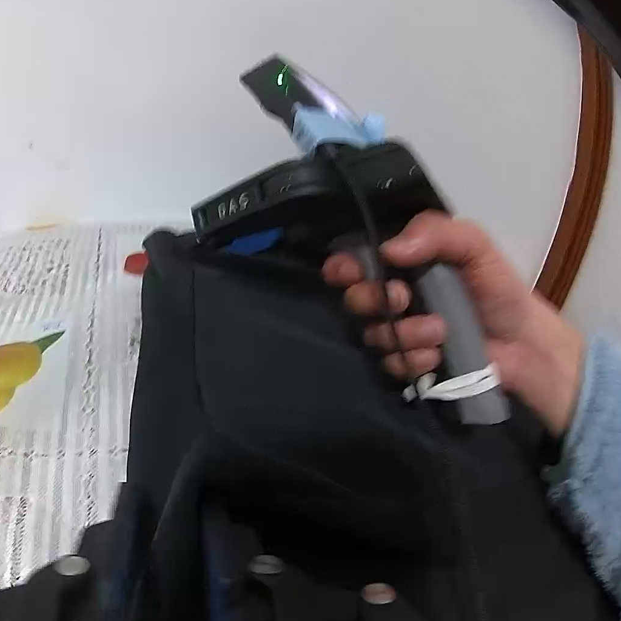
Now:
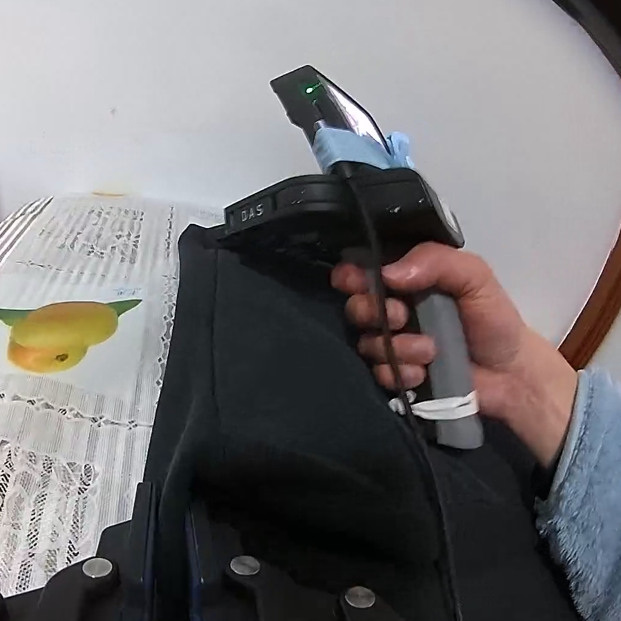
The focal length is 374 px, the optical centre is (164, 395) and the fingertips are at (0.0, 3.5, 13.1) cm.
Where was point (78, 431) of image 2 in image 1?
[12, 468]
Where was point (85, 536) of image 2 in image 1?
[23, 561]
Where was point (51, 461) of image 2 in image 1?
out of view
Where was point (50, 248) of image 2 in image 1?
out of view
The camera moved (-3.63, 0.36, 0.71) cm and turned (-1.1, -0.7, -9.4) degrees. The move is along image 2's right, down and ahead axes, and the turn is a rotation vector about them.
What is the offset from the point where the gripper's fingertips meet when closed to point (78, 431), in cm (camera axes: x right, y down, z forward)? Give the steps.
Match in image 1: (12, 468)
Lens distortion: too large to triangulate
Estimated depth ≈ 15.4 cm
Right of the camera = (x − centre x) × depth ÷ focal length = (78 − 164) × 15.4 ÷ 374 = -3.5 cm
Down from the camera = (y − centre y) × depth ÷ focal length = (431 − 395) × 15.4 ÷ 374 = 1.5 cm
Offset = (right, down, depth) − fingertips = (-3.5, 1.5, 15.4) − (0.0, 3.5, 13.1) = (-3.5, -2.0, 2.3) cm
Between the fingers? no
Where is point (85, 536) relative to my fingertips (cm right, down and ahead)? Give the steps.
Match in image 1: (23, 561)
Lens distortion: too large to triangulate
Estimated depth ≈ 12.6 cm
Right of the camera ≈ -2.9 cm
Down from the camera ≈ 5.1 cm
Offset = (right, down, depth) − fingertips = (-2.9, 5.1, 12.6) − (0.0, 3.5, 13.1) = (-2.9, 1.6, -0.5) cm
Between the fingers? maybe
